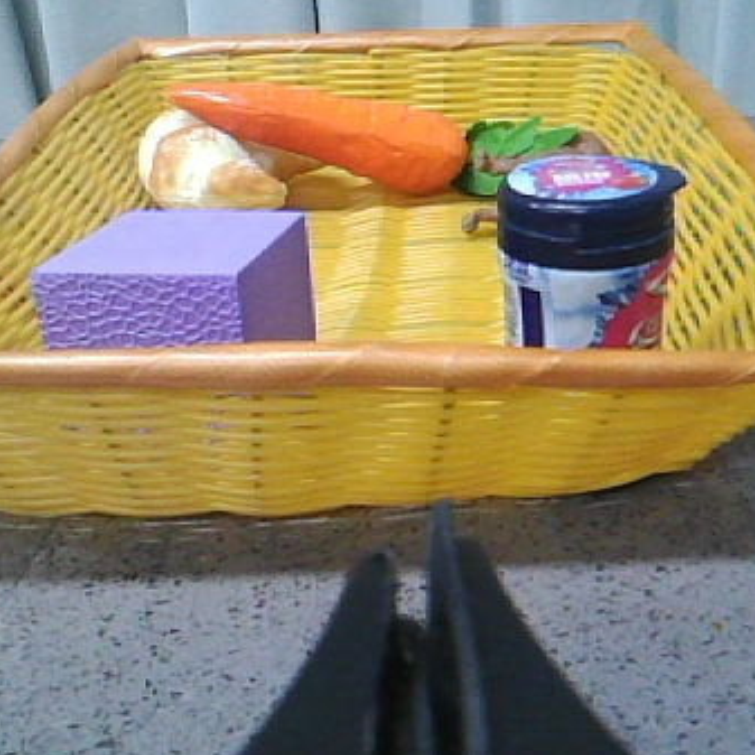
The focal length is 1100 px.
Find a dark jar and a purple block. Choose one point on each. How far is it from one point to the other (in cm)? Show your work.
Dark jar: at (588, 252), depth ≈ 28.0 cm
Purple block: at (173, 283), depth ≈ 29.1 cm
Gap across the image ≈ 10.8 cm
Depth gap = 29.1 - 28.0 = 1.1 cm
Distance = sqrt(gap across the image^2 + depth gap^2) = sqrt(10.8^2 + 1.1^2) = 10.9 cm
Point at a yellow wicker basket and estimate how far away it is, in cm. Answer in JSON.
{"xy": [321, 411], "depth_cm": 25.9}
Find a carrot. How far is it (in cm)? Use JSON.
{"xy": [330, 140], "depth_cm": 50.9}
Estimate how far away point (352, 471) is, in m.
0.28
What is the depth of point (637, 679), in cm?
24.2
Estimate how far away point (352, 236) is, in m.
0.51
